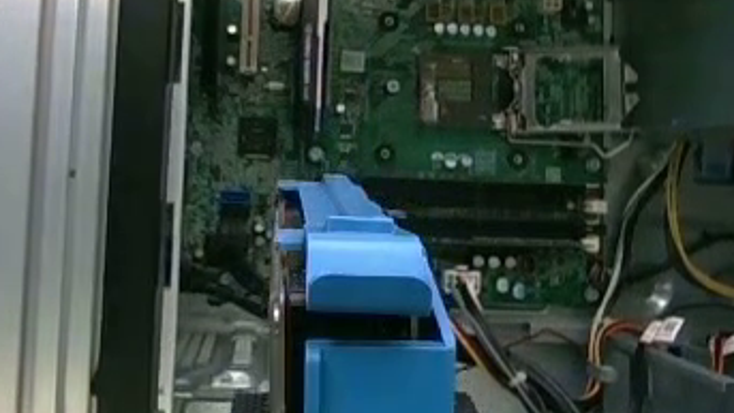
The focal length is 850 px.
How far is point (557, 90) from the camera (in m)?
0.479
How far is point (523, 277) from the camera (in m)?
0.467
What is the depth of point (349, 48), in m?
0.479
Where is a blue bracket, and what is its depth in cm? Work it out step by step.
Pixel: (377, 394)
Endpoints: (305, 363), (454, 349)
Span in the image = √((454 - 305)² + (363 - 349)²) = 150 px
Actual span ≈ 2.0 cm
Depth = focal length × actual span / span in the image = 850 × 2.0 / 150 = 11.3 cm
